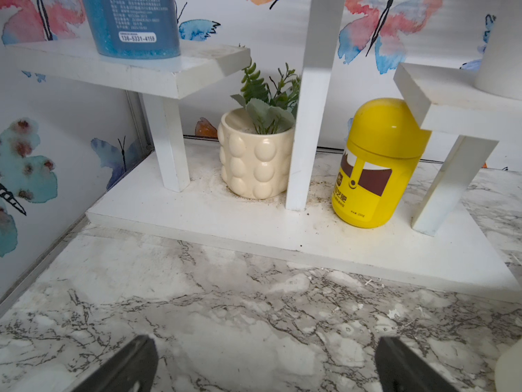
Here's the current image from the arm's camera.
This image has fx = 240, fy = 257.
In end-effector terms, how much left/right and up/down until the tool tip points at the yellow container at (386, 144)?
Right by 0.110 m, up by 0.044 m
How far is the yellow container at (386, 144) beyond where the jaws currently end, along the gripper axis?
0.154 m
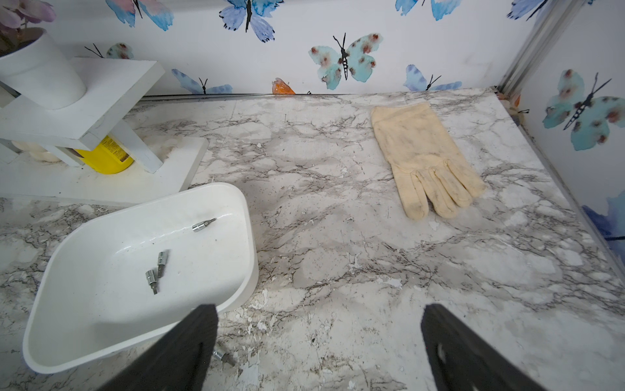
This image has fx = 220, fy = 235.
In end-effector terms, how much left/right and up/down until the tool tip points at the white stand at (75, 126)?
Left by 0.266 m, up by 0.042 m
How far is the white stand at (75, 126) beyond where the jaws currently end, along the gripper axis?
0.182 m
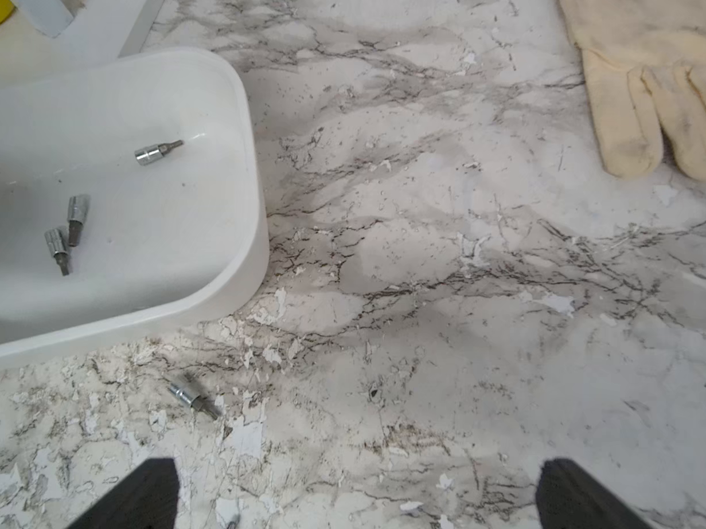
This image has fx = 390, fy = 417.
In end-effector terms, how much left/right and up/down until the tool tip points at the cream glove at (683, 66)?
Right by 0.235 m, up by 0.084 m
How far is the cream glove at (683, 66) beyond where the jaws currently end, along the gripper axis?
0.242 m
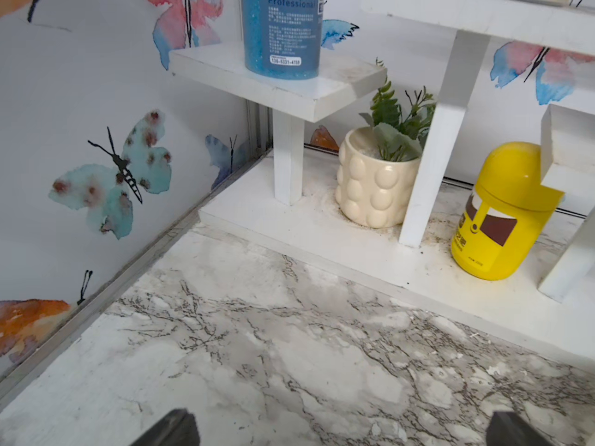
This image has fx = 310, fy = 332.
How far is the yellow container at (510, 206) beyond where the jaws currently end, along the gripper axis?
0.197 m
